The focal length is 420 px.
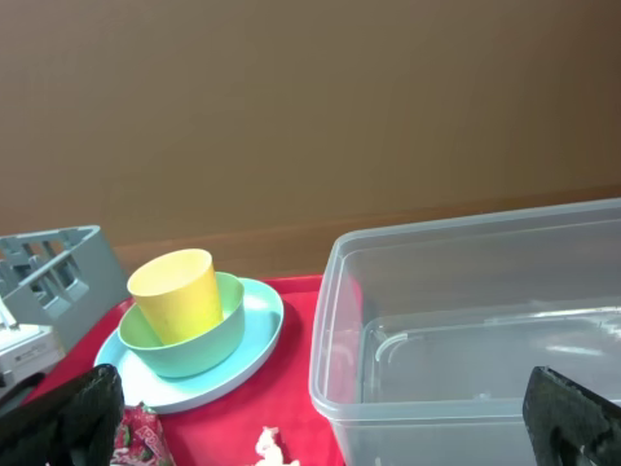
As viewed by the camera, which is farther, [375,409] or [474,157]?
[474,157]

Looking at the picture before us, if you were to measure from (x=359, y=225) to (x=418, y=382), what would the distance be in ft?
1.00

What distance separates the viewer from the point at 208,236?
67.8 centimetres

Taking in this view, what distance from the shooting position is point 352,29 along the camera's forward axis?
1.694 feet

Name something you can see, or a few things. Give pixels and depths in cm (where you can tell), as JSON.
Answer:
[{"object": "yellow cup", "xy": [174, 297], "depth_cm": 34.6}, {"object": "clear tub", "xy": [534, 338]}]

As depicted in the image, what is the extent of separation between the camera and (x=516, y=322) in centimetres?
34.9

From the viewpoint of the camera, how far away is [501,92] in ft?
1.71

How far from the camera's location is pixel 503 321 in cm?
35.2

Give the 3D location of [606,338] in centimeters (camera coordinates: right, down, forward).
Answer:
(22.9, 8.2, 31.6)

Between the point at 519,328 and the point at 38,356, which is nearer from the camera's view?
the point at 38,356

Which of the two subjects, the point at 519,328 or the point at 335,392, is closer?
the point at 335,392

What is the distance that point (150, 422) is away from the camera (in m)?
0.31

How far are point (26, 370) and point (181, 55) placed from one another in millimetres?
435

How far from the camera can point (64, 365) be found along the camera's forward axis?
16.42 inches

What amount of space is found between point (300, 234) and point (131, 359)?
282 mm

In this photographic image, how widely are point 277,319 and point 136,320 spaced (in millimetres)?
128

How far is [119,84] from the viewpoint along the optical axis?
0.60 m

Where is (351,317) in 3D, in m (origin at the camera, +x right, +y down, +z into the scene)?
(0.031, 0.063, 0.314)
